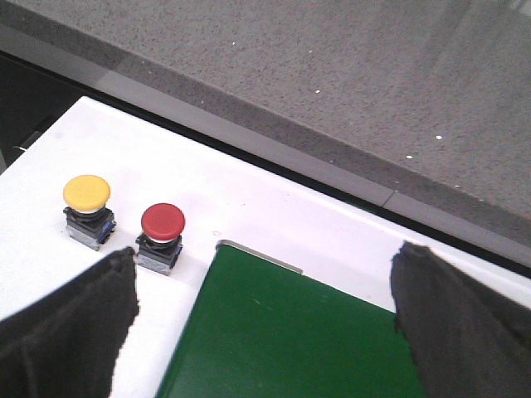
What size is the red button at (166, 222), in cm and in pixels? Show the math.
Physical size ≈ 3.7 cm
Edge pixels: (141, 222), (184, 222)
Size in pixels = 184 - 141 = 43 px
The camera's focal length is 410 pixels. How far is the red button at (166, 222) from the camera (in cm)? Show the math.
Depth = focal length · physical size / size in pixels = 410 · 3.7 / 43 = 35.3 cm
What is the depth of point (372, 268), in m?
0.471
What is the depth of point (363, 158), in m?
0.463
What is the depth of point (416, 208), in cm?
50.6
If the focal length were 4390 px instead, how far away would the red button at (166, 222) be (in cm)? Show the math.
Depth = focal length · physical size / size in pixels = 4390 · 3.7 / 43 = 377.7 cm
